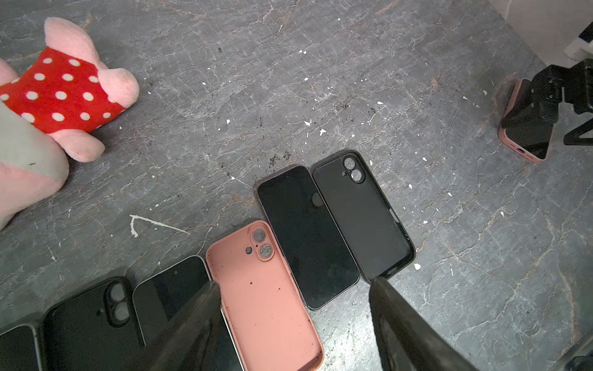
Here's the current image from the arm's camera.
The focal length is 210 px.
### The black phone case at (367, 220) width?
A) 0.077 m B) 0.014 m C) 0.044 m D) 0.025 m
A)

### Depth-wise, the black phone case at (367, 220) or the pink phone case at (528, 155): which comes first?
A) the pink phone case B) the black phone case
B)

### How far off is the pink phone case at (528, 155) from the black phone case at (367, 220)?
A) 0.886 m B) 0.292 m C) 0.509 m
B)

